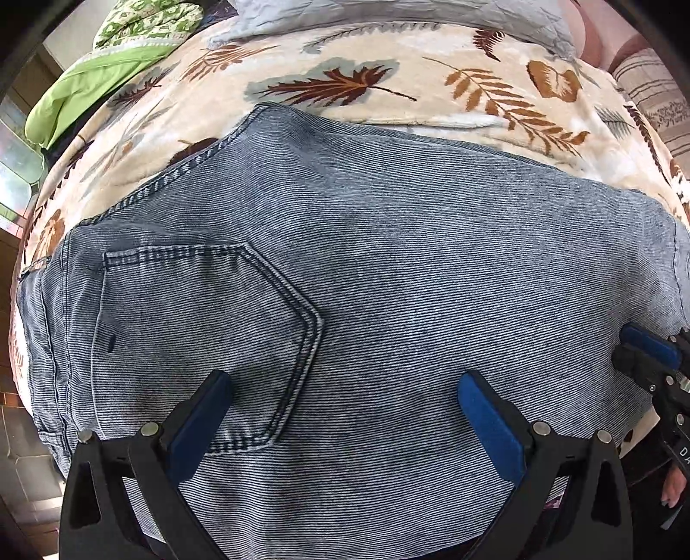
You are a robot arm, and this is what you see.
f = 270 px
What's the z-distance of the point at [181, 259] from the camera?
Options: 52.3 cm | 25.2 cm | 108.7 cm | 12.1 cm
12.1 cm
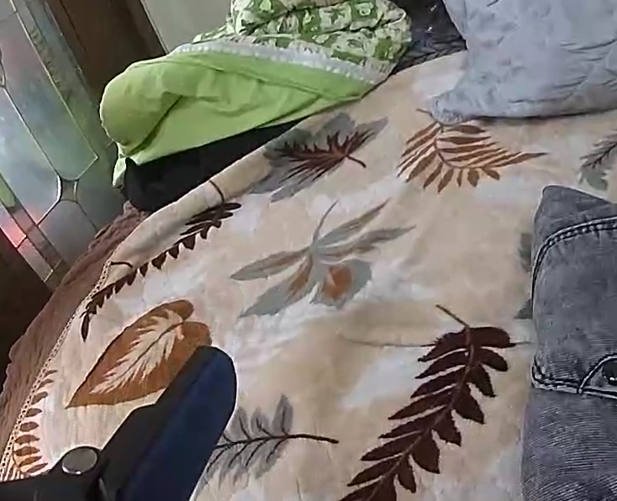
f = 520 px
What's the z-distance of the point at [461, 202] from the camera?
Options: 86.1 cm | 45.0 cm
45.0 cm
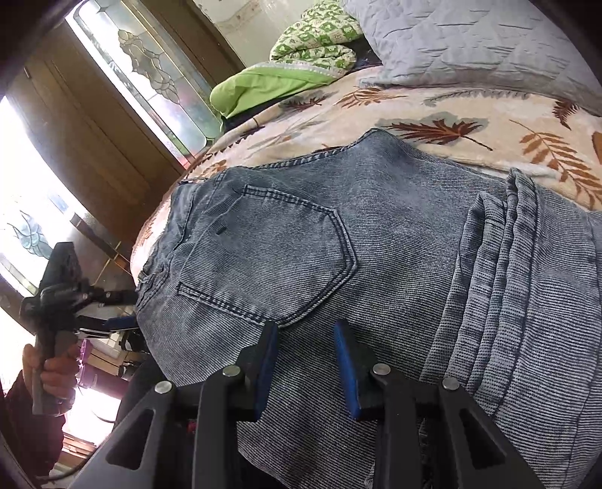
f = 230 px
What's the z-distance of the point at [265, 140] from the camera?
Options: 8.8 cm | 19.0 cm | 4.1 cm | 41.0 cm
41.0 cm
